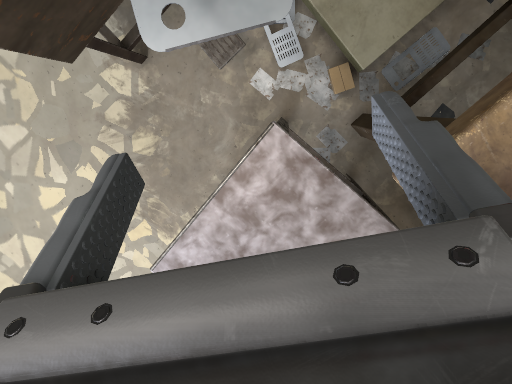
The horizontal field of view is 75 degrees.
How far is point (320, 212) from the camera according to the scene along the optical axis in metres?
0.532

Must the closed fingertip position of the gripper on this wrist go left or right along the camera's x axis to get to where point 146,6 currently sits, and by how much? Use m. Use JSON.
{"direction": "left", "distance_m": 0.055}

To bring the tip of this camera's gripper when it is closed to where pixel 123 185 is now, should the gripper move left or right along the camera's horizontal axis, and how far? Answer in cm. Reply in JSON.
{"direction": "left", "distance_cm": 5.4}

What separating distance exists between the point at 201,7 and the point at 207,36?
0.015 meters

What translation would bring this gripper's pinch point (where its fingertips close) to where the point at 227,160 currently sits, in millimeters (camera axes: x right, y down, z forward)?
(-97, -88, 1015)

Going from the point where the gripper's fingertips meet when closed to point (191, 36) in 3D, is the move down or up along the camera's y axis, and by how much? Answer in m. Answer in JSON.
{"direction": "up", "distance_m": 0.062}

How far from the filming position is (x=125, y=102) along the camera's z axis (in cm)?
115.2

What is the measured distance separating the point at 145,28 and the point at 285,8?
7.7 centimetres

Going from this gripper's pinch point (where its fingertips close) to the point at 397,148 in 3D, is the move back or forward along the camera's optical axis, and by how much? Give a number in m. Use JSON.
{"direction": "back", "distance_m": 0.037}

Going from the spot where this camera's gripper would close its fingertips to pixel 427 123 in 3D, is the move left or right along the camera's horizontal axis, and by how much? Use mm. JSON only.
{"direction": "right", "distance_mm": 62}

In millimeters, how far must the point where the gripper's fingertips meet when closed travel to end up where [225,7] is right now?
81

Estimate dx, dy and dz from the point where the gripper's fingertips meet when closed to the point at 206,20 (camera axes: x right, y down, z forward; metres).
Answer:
(-0.023, -0.070, 0.026)

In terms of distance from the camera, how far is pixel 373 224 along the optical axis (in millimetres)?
528

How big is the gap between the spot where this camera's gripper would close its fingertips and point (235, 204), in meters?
0.392

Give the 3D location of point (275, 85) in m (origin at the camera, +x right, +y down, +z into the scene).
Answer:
(0.064, -0.349, 1.090)

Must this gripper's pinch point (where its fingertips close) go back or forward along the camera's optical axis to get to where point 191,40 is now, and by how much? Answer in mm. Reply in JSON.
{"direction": "forward", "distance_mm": 28}

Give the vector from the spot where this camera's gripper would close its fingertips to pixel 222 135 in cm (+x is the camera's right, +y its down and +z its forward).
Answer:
(-11.2, -17.3, 99.5)

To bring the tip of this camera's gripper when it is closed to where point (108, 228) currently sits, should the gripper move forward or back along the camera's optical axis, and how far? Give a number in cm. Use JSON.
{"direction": "back", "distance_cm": 2.5}

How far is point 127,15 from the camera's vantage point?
1.082 meters
